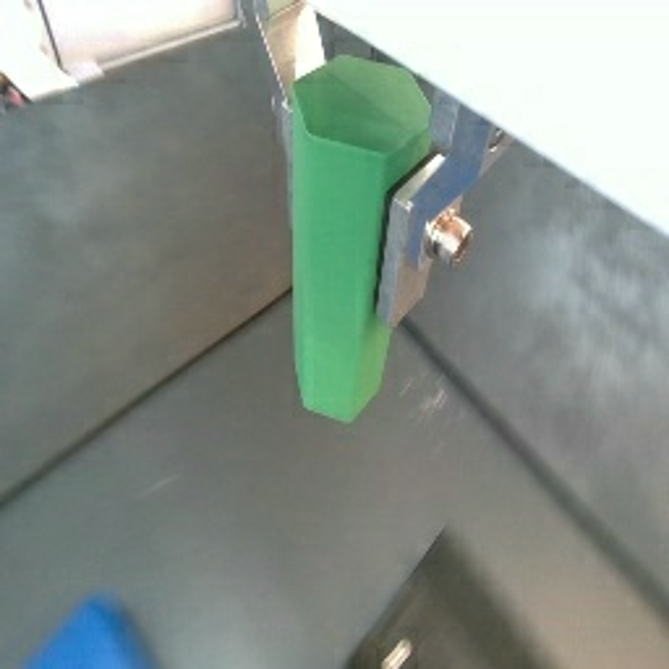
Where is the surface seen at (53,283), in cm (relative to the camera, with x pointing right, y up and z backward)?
(-23.1, 3.4, -34.4)

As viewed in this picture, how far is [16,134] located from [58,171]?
0.032 m

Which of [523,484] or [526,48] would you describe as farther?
[523,484]

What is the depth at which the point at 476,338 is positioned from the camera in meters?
0.420

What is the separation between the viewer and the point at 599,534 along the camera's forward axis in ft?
1.182

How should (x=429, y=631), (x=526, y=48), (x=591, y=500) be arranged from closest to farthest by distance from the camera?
(x=526, y=48), (x=429, y=631), (x=591, y=500)

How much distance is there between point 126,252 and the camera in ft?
1.222

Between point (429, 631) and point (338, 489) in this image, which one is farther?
point (338, 489)

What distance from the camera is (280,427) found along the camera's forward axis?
15.43 inches

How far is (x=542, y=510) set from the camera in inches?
14.63

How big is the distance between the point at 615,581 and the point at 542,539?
0.062m

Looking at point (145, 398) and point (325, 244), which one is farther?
point (145, 398)

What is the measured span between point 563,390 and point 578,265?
0.087 meters

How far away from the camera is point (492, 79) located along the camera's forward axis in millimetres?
70

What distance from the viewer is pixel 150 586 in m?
0.317

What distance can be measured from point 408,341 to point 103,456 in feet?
1.031

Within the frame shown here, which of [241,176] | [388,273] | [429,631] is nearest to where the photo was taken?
[388,273]

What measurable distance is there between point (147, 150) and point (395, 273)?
33.3cm

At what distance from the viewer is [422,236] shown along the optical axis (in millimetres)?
117

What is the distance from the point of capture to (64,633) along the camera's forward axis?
0.840 ft

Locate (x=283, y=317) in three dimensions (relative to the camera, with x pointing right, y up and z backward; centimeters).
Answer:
(-4.8, 1.7, -45.6)

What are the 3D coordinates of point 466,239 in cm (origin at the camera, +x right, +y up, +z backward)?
(4.0, 2.1, -11.6)

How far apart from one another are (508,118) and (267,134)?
40.4 centimetres
